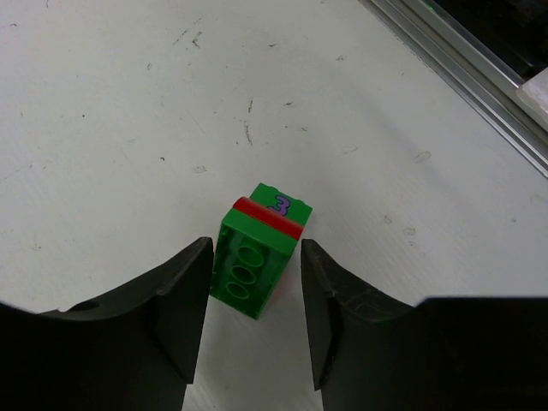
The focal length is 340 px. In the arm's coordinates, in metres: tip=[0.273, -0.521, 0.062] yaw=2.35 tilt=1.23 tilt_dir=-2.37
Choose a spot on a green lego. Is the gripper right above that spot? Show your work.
Green lego: at (253, 252)
Spot straight below the gripper: (255, 246)
Gap right in the image ≈ -0.001 m
Gap up in the image ≈ -0.004 m
Image right, in the arm's axes = (cos(yaw), sin(yaw)) = (cos(2.35), sin(2.35)) = (-0.703, 0.711)
Image up, in the arm's axes = (-sin(yaw), cos(yaw)) = (-0.711, -0.703)
Move = gap right × image right + gap up × image up = -0.001 × (-0.703, 0.711) + (-0.004) × (-0.711, -0.703) = (0.004, 0.002) m
Target = tip + move = (0.273, -0.521) + (0.004, 0.002) = (0.277, -0.519) m
Length of the move = √(0.004² + 0.002²) = 0.004 m
Lined up (within 0.02 m)? 0.004 < 0.02, so yes
